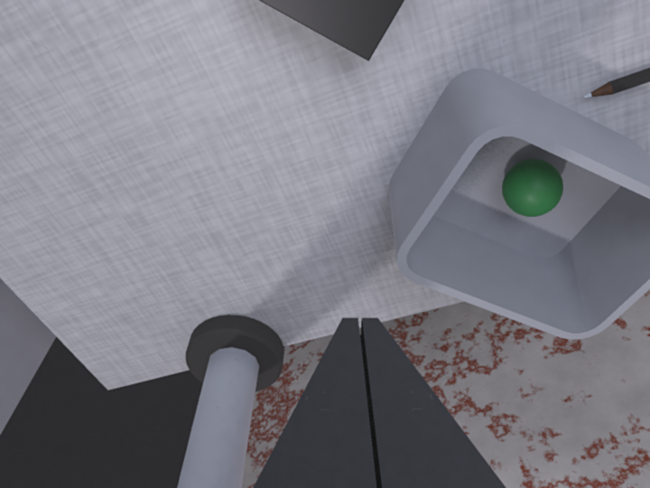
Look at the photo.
viewer distance to the ball at (532, 187)	0.362 m.
depth of the spot at pixel (165, 293)	0.483 m.
estimated depth of the bin at (503, 248)	0.430 m.
measured depth of the spot at pixel (277, 343)	0.502 m.
